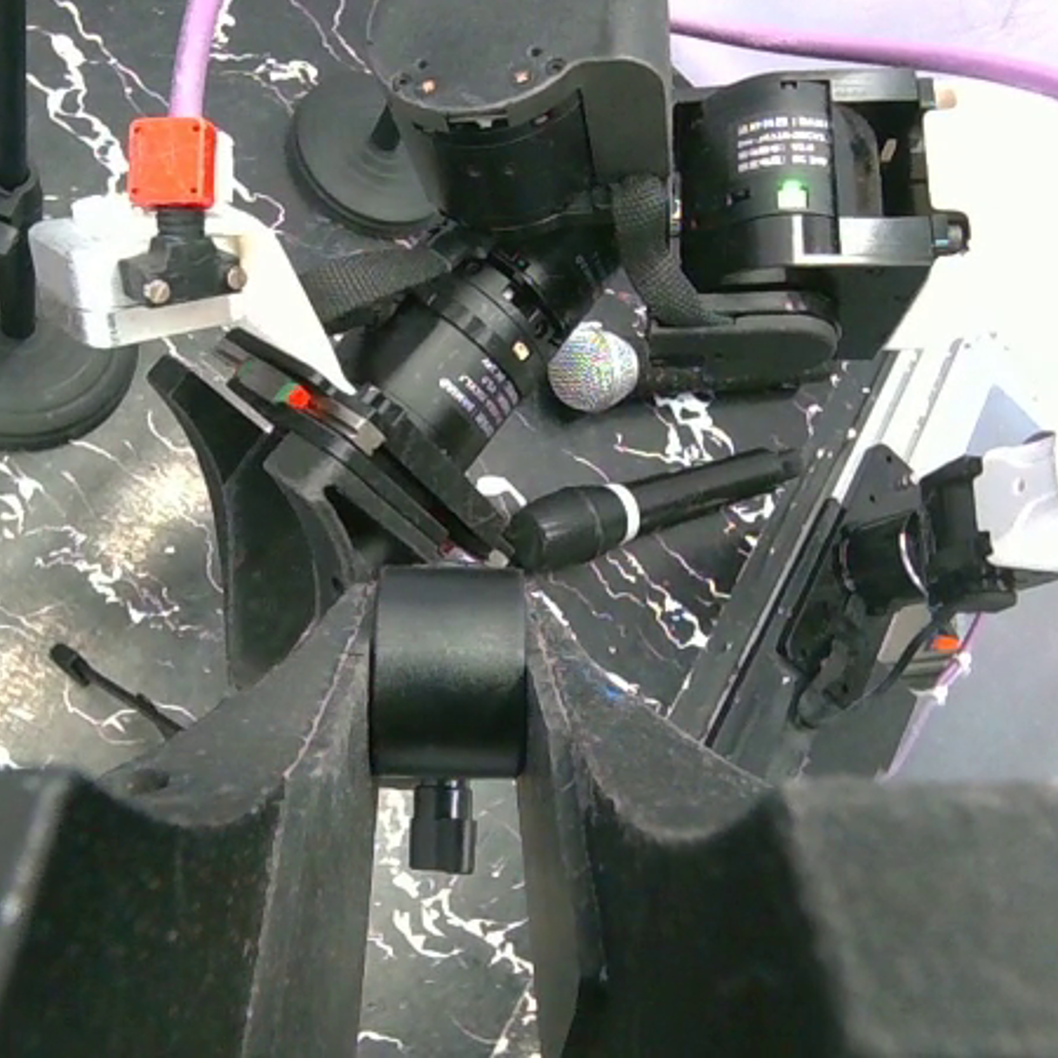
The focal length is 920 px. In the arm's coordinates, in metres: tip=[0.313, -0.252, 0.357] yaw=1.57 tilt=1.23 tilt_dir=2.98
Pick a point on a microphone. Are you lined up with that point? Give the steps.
Microphone: pixel (596, 370)
Where the gripper would land if it went straight down: (448, 613)
Gap right in the picture ≈ 0.217 m
Gap up in the picture ≈ 0.218 m
Picture right, in the arm's axes = (cos(yaw), sin(yaw)) = (cos(1.57), sin(1.57)) = (0.001, 1.000)
Picture up, in the arm's axes = (-sin(yaw), cos(yaw)) = (-1.000, 0.001)
Move = gap right × picture right + gap up × picture up = 0.217 × (0.001, 1.000) + 0.218 × (-1.000, 0.001) = (-0.218, 0.217) m
Goal = tip + move = (0.313, -0.252) + (-0.218, 0.217) = (0.095, -0.035) m
Distance to move = √((-0.218)² + 0.217²) = 0.308 m
Lined up (within 0.02 m)? 0.308 ≥ 0.02, so no
